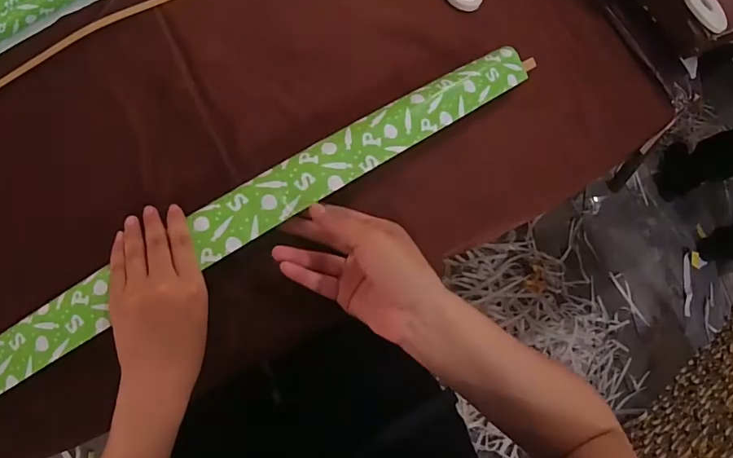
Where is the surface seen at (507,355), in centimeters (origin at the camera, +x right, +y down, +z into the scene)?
(10.4, 8.8, 34.3)

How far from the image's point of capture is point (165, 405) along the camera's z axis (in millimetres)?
315

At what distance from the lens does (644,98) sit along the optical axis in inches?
21.12

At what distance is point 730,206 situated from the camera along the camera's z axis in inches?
59.54

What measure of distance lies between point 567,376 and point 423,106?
0.25 metres

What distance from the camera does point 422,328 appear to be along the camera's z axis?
0.34m

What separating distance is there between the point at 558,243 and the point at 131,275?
1.19 meters

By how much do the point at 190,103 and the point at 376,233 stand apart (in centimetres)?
21.5

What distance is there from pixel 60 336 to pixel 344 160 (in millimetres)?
268

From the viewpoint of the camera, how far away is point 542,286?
1245 mm

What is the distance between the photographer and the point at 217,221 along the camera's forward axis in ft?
1.23

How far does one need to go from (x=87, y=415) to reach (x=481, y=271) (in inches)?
39.94

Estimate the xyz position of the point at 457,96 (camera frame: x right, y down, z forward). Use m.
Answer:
(0.086, -0.121, 0.442)

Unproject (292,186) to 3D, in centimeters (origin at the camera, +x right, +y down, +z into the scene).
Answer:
(-5.8, -3.3, 39.3)

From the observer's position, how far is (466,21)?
19.90 inches

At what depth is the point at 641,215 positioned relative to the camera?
1.37m

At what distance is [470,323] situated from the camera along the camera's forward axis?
34.2 centimetres

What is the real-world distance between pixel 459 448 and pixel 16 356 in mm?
471
